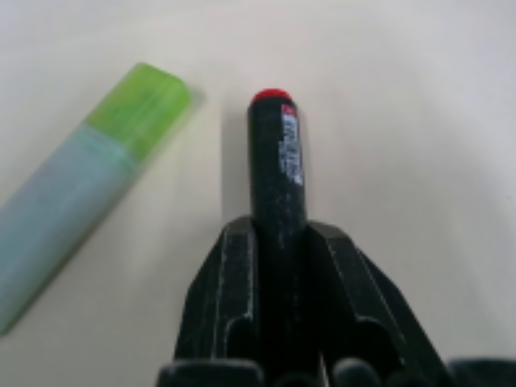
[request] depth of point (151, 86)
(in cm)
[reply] ~12.0 centimetres
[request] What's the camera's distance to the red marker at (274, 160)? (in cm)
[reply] ~9.9 centimetres
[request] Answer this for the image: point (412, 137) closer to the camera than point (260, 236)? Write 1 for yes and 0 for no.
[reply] 0
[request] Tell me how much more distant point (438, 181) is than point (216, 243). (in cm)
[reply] ~4.0 centimetres
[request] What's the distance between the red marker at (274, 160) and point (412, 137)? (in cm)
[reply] ~6.6 centimetres
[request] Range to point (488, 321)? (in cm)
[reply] ~9.6 centimetres
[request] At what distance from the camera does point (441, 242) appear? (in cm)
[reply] ~10.9 centimetres
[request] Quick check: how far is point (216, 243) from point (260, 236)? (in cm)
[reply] ~1.5 centimetres
